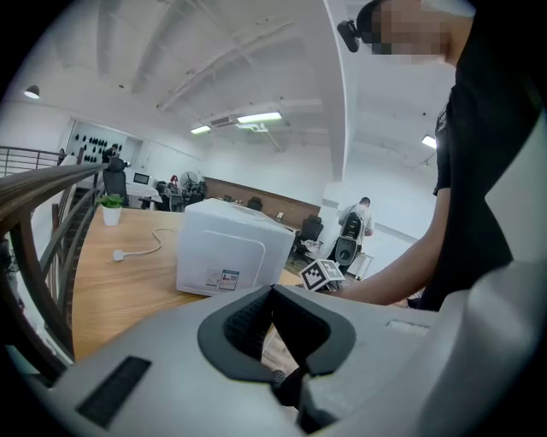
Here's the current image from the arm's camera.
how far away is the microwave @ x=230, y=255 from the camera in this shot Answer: 323mm
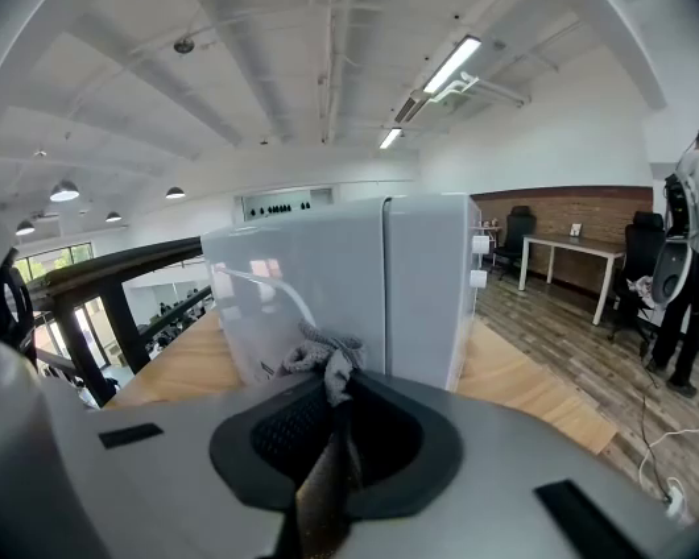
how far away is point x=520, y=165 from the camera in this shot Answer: 2320mm
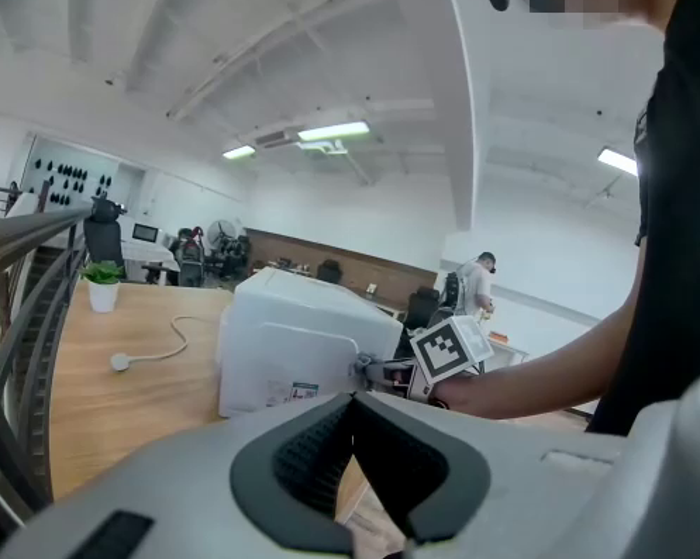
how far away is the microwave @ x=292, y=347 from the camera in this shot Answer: 334mm
